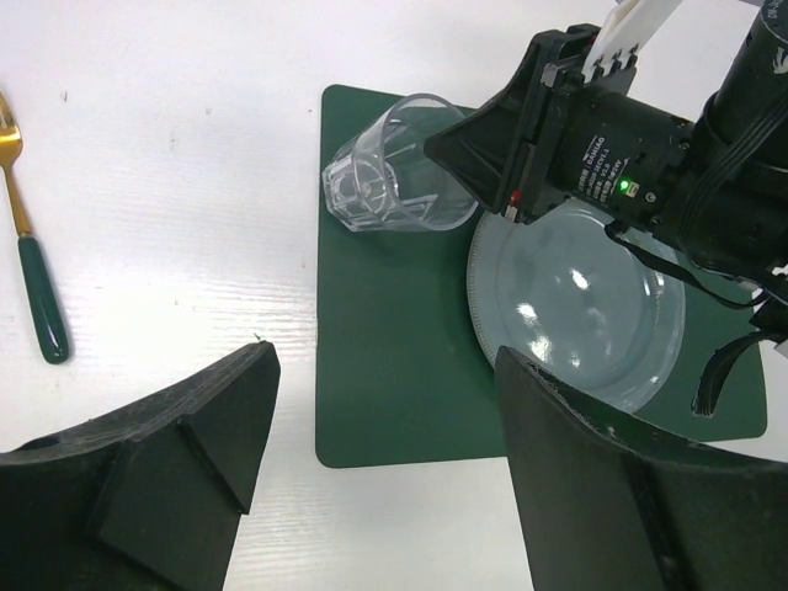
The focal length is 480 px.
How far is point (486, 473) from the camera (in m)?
0.379
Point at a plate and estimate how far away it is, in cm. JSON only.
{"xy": [562, 296], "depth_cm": 41.5}
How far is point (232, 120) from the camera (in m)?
0.357
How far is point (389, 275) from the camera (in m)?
0.377
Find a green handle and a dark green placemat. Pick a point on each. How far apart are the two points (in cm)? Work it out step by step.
Green handle: pixel (51, 329), depth ≈ 29.7 cm
Dark green placemat: pixel (406, 393), depth ≈ 36.8 cm
Offset in the image plane ≈ 22.9 cm
Depth offset = 36.8 − 29.7 = 7.1 cm
Distance = √(offset in the image plane² + depth offset²) = √(22.9² + 7.1²) = 24.0 cm
